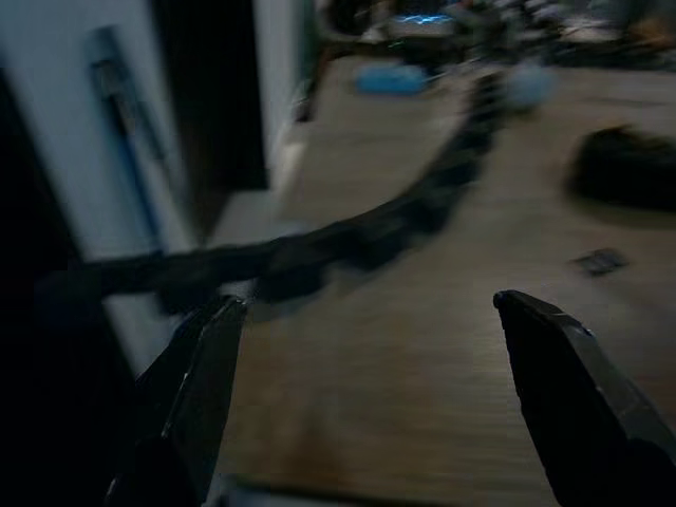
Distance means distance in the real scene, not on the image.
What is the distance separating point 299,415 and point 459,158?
0.788ft

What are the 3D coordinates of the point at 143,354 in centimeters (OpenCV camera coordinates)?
(-33.5, 17.4, 72.5)

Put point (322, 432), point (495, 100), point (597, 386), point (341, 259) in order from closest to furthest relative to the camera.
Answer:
point (597, 386), point (322, 432), point (341, 259), point (495, 100)

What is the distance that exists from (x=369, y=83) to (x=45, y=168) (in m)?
0.40

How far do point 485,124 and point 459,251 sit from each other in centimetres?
20.3

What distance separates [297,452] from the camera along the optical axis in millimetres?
165

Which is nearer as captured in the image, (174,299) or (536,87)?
(174,299)

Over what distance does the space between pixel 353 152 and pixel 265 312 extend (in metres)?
0.21

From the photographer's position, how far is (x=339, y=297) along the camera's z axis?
0.738ft

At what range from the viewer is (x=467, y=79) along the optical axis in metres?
0.58

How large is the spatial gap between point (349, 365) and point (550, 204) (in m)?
0.21

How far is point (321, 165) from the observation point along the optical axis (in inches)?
14.64

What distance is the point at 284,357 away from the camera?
197mm

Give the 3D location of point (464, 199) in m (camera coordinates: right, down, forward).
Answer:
(0.090, -0.038, 0.319)

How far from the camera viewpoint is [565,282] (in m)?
0.25

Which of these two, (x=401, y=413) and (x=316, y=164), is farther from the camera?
(x=316, y=164)

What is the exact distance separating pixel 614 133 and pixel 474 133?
0.362 feet

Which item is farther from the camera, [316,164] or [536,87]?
[536,87]

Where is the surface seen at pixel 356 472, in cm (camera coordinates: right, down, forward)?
(0.5, 8.1, 15.7)

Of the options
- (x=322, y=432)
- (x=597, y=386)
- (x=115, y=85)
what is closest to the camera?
(x=597, y=386)

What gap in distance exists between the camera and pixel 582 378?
0.235 feet

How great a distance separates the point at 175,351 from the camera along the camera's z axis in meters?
0.08

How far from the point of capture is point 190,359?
2.94 inches
